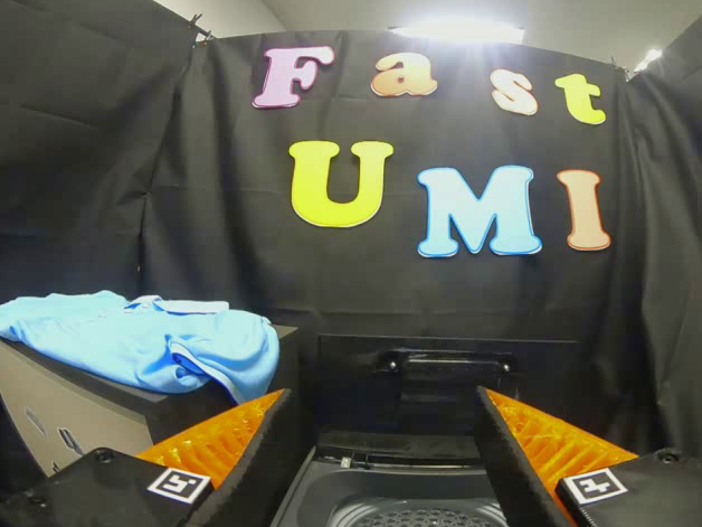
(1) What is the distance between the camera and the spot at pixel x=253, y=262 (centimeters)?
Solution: 110.0 centimeters.
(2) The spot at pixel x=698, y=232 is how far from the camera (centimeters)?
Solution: 66.4 centimeters.
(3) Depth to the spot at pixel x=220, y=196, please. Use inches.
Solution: 43.5 inches.
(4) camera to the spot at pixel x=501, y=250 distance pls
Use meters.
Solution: 0.949 meters.
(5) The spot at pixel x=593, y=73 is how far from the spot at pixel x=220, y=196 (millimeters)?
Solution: 1490 millimeters.
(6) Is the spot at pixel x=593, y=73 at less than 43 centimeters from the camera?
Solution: No.
